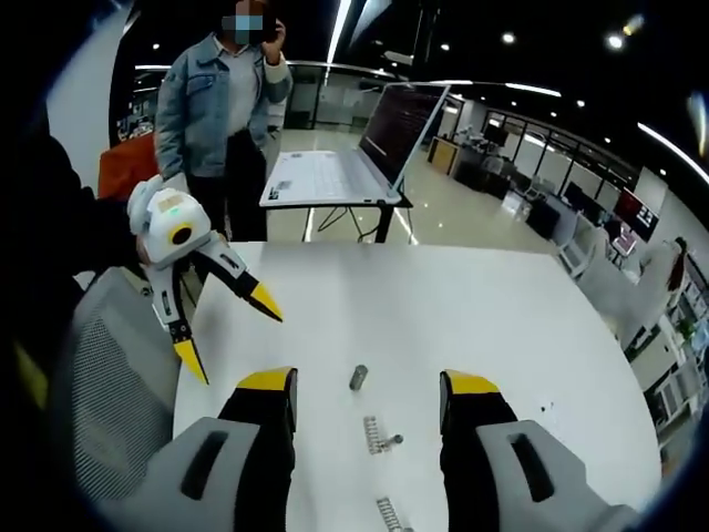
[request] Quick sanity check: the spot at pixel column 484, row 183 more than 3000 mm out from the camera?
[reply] Yes
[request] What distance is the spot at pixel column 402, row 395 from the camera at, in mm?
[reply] 296 mm or so.
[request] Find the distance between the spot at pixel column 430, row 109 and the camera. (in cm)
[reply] Its depth is about 32.7 cm.
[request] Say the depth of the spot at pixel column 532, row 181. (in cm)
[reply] Maybe 406.2 cm.
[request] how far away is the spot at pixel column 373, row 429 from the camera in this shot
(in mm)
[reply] Close to 252 mm.
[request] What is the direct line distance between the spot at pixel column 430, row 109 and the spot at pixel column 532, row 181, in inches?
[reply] I get 218.3 in.
